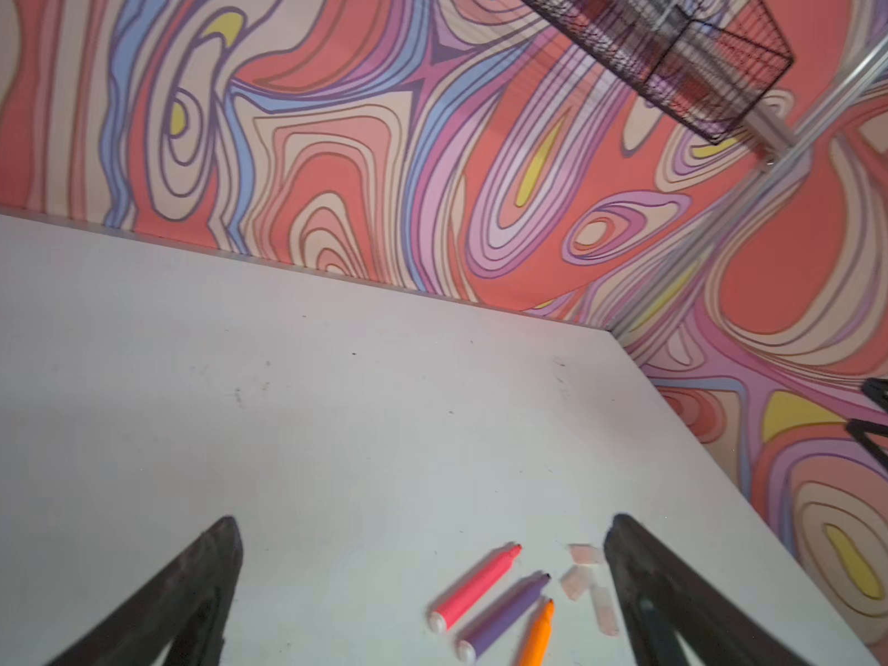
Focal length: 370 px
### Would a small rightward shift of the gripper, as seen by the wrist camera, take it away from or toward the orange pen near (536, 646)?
toward

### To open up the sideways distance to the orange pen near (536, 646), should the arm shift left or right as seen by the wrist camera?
left

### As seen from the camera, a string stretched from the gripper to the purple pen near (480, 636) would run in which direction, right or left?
right

